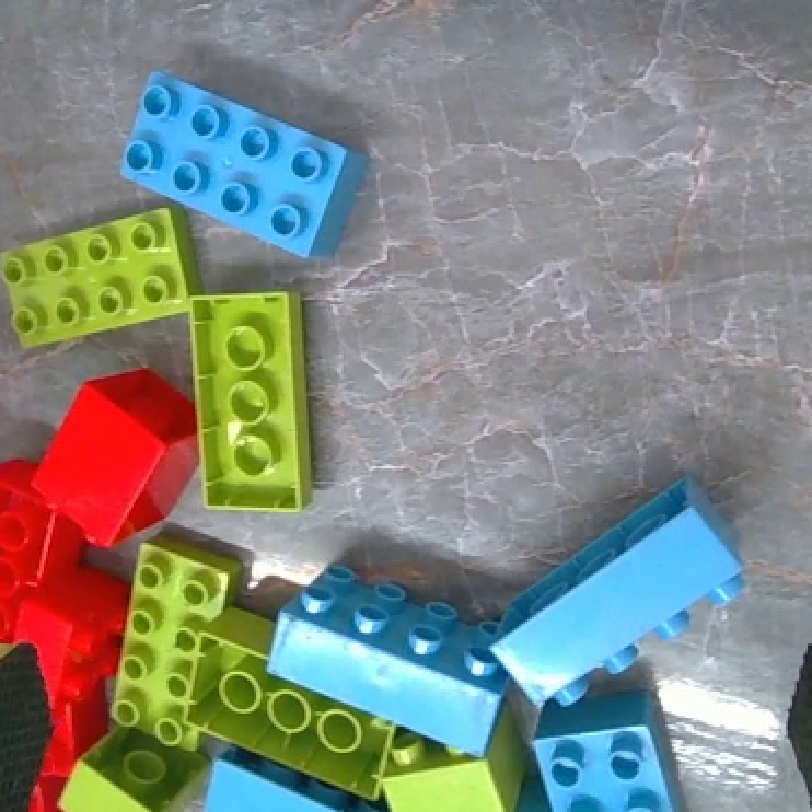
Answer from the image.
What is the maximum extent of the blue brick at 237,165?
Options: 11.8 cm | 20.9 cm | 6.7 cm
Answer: 6.7 cm
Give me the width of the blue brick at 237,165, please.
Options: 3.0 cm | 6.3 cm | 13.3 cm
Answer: 3.0 cm
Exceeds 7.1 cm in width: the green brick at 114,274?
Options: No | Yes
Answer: No
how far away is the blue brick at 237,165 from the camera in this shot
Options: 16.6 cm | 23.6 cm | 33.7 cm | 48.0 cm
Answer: 23.6 cm
